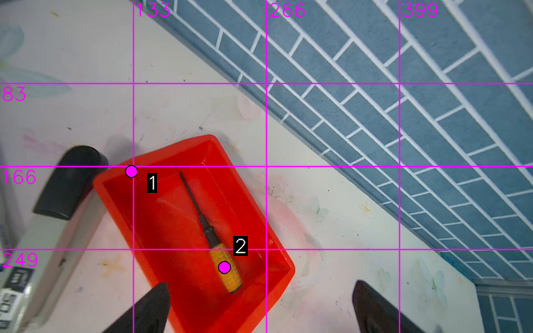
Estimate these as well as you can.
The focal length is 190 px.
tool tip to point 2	15.2 centimeters
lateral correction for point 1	Left
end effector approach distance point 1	11.5 centimeters
